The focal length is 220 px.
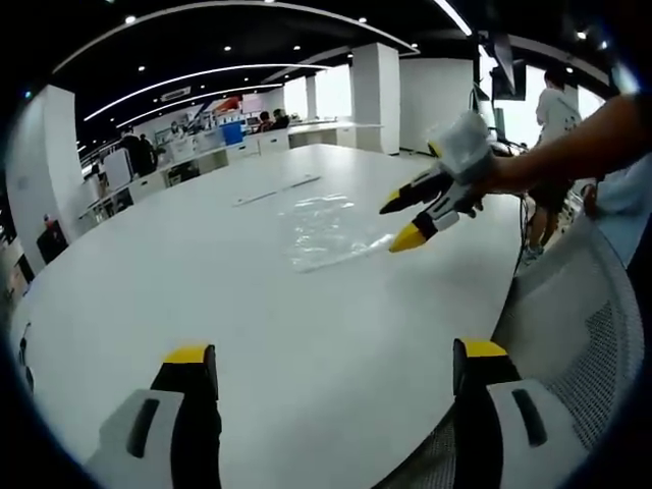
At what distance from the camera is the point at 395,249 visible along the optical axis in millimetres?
282

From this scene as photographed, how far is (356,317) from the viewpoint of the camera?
0.760ft

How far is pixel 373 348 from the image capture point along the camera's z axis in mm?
196

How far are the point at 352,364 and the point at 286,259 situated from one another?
0.624 ft

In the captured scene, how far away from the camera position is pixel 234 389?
157 millimetres

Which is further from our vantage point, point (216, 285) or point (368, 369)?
point (216, 285)

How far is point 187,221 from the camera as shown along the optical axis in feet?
1.526

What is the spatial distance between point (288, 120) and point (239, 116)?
277.3 centimetres

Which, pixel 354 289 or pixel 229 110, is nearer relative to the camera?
pixel 354 289

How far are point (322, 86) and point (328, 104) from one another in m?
0.706

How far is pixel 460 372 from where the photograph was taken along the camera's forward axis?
2.73 inches

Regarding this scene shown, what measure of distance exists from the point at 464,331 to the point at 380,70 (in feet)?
15.706

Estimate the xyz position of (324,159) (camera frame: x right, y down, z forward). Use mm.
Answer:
(-27, -363, 878)

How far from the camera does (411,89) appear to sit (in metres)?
3.778

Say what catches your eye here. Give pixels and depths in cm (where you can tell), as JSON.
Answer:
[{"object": "long thin strip", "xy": [274, 192], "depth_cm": 57.6}, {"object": "grey mesh chair", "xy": [571, 346]}, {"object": "large white table", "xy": [204, 296], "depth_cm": 26.0}, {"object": "clear plastic zip bag", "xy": [328, 230]}]

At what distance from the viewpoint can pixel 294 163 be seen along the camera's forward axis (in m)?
0.840

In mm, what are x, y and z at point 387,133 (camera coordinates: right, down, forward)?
(1205, -2329, 4032)

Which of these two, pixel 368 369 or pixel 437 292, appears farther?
pixel 437 292
